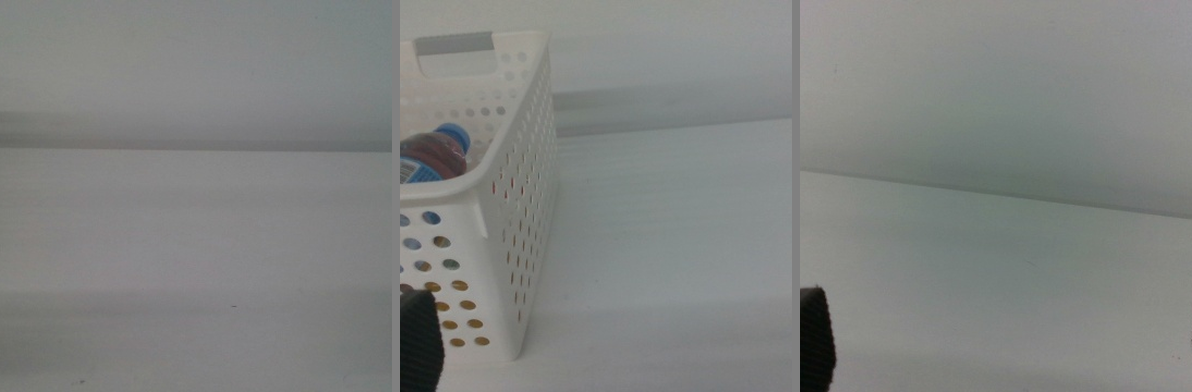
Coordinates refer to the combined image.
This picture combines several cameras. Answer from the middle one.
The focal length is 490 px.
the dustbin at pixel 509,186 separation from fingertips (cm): 18
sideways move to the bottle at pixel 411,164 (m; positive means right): -0.13
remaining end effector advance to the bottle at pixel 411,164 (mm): 208
